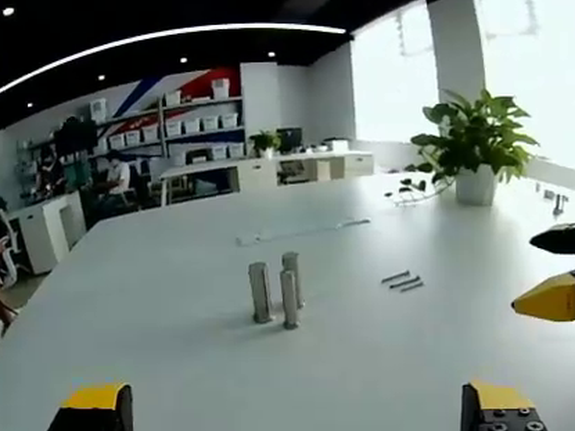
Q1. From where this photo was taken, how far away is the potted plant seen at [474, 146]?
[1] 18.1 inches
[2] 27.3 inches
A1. 2

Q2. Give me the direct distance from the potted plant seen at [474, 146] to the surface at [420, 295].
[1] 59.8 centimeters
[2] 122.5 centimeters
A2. 1

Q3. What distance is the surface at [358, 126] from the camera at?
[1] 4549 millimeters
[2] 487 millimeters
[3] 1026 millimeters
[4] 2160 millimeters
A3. 1

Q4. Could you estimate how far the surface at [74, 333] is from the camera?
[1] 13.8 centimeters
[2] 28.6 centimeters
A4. 2

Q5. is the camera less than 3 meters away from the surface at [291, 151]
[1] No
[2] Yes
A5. 1

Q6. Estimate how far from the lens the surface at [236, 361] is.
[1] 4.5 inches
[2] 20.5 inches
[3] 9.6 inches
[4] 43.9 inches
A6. 3

